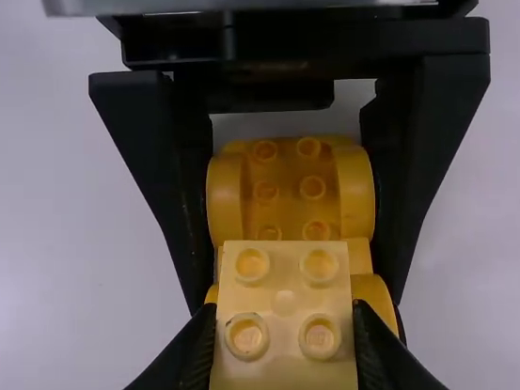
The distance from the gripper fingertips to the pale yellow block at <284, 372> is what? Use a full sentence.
The gap from the gripper tips to the pale yellow block at <284, 372> is around 1.6 cm.
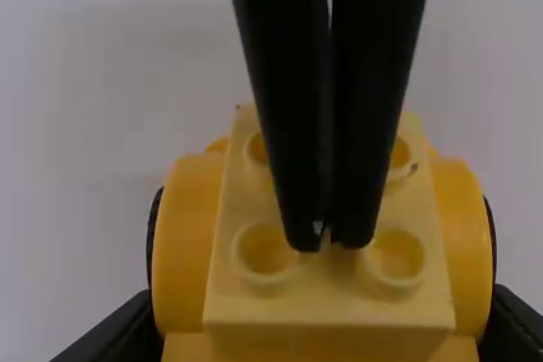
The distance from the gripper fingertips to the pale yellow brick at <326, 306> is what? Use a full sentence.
The gap from the gripper tips to the pale yellow brick at <326, 306> is around 3.8 cm.
